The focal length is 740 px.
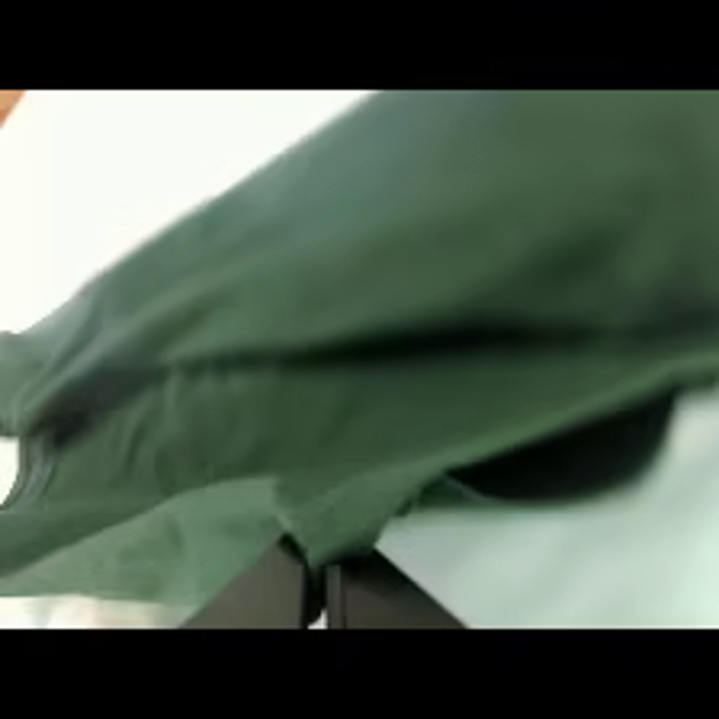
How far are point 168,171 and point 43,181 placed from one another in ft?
0.538

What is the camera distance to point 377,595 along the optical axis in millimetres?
146

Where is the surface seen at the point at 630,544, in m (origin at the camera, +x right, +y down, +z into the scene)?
(0.119, 0.054, 0.276)

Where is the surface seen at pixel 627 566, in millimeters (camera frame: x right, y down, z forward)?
(118, 62, 276)

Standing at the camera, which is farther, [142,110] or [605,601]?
[142,110]

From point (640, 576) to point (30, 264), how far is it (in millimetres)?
520

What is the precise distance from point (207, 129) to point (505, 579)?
1.088 feet

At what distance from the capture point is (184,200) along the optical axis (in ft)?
1.603

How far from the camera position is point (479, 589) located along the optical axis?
1.048ft

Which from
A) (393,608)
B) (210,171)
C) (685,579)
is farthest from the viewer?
(210,171)

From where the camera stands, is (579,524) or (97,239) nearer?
(579,524)

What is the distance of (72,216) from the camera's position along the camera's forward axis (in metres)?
0.577

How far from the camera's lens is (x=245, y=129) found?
0.445 meters

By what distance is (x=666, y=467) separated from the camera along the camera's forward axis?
269mm

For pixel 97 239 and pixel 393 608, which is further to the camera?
pixel 97 239

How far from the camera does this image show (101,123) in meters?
0.561

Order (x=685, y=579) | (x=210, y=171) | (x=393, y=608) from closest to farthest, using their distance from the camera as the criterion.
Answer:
(x=393, y=608) → (x=685, y=579) → (x=210, y=171)

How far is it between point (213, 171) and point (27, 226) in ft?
0.755

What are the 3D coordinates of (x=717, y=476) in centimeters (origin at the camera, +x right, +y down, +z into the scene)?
(13.9, 2.6, 25.3)

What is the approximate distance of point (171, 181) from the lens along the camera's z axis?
499 mm

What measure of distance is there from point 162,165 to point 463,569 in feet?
1.126

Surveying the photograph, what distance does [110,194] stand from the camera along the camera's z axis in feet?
1.799
